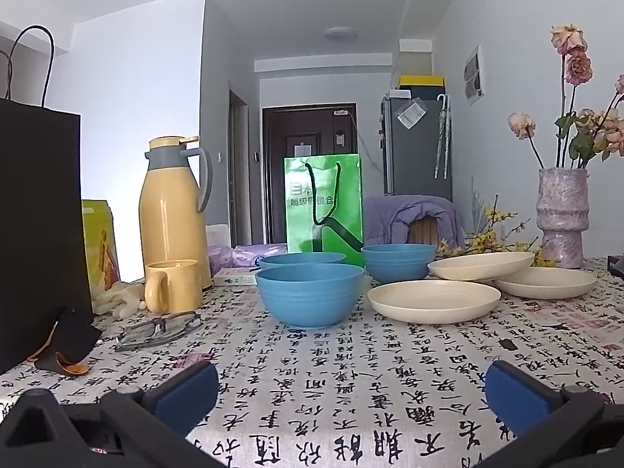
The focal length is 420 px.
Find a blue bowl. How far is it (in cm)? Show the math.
Location: (306, 296)
Endpoints: (261, 296), (359, 296)
Apparent size = 359 - 261 = 98 px
Actual size ≈ 12.8 cm
Depth = focal length × actual size / apparent size = 420 × 12.8 / 98 = 54.9 cm
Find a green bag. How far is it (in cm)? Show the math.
Location: (322, 185)
Endpoints: (286, 212), (361, 209)
Apparent size = √((361 - 286)² + (212 - 209)²) = 75 px
Actual size ≈ 17.1 cm
Depth = focal length × actual size / apparent size = 420 × 17.1 / 75 = 95.8 cm
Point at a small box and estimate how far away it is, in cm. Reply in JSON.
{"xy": [231, 276], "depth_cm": 87.3}
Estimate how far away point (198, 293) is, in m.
0.675
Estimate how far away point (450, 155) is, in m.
3.456
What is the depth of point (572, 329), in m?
0.488
